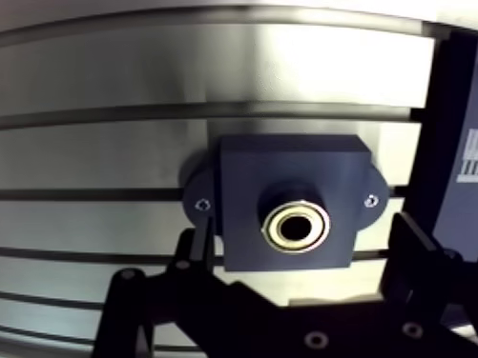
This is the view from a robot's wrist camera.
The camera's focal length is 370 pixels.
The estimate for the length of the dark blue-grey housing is 117 millimetres.
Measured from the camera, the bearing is 183 millimetres away.
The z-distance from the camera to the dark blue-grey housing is 175 millimetres.
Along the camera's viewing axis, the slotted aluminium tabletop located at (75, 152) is 196 millimetres out.
